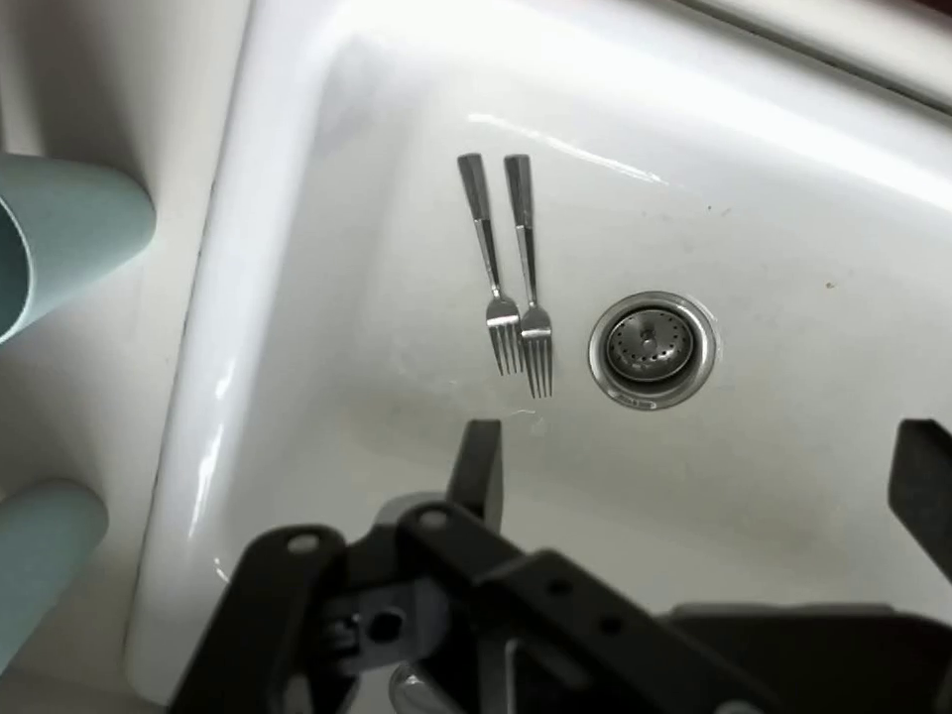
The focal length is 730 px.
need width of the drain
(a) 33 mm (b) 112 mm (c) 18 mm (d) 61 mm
b
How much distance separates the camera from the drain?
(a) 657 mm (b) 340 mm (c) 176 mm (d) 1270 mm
a
